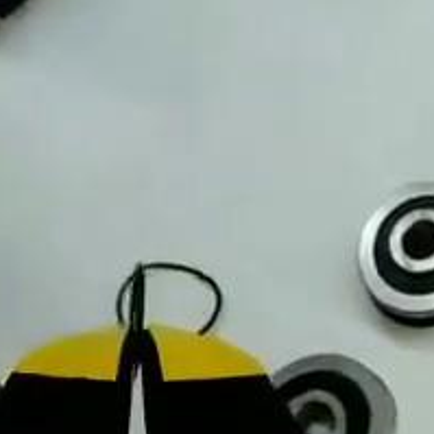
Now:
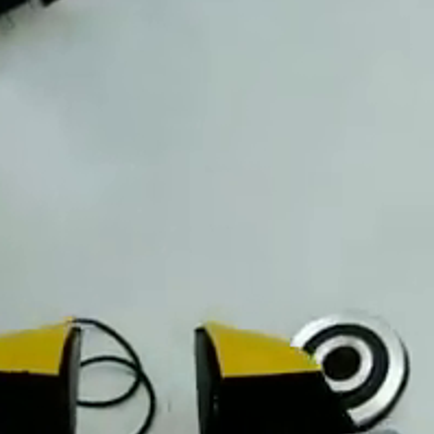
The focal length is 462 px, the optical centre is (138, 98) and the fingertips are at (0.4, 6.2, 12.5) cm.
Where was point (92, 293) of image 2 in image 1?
[158, 236]
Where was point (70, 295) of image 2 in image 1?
[137, 244]
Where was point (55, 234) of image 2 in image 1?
[110, 189]
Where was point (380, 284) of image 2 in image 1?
out of view
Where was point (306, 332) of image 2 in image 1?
[376, 217]
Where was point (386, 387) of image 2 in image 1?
out of view
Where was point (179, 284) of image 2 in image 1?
[242, 205]
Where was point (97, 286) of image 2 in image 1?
[165, 231]
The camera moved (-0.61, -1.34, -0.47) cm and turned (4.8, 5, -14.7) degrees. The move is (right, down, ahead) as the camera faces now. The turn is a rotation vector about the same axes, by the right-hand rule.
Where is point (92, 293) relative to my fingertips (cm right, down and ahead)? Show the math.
In image 1: (158, 236)
Lens distortion: too large to triangulate
Depth: about 20.5 cm
Right of the camera: about -2.2 cm
Down from the camera: about 9.2 cm
From the fingertips = (right, down, depth) - fingertips = (-2.2, 9.2, 20.5) - (0.4, 6.2, 12.5) = (-2.6, 3.0, 8.0) cm
Between the fingers? no
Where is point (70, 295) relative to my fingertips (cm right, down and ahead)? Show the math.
In image 1: (137, 244)
Lens distortion: too large to triangulate
Depth: about 20.8 cm
Right of the camera: about -3.3 cm
Down from the camera: about 9.5 cm
From the fingertips = (right, down, depth) - fingertips = (-3.3, 9.5, 20.8) - (0.4, 6.2, 12.5) = (-3.7, 3.3, 8.3) cm
Between the fingers? no
